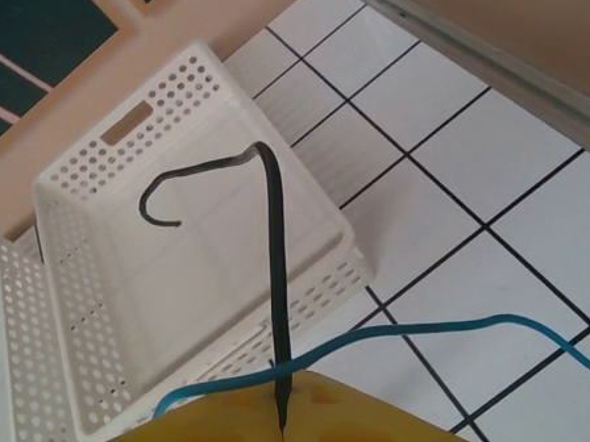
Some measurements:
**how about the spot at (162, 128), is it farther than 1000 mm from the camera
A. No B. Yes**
A

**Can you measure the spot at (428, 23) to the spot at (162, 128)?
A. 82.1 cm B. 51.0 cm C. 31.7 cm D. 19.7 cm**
C

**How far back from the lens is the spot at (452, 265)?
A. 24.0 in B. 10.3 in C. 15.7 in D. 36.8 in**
C

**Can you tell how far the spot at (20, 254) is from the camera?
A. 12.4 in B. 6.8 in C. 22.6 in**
C

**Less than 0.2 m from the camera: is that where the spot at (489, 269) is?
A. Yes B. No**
B

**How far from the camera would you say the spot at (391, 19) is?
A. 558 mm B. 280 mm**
A

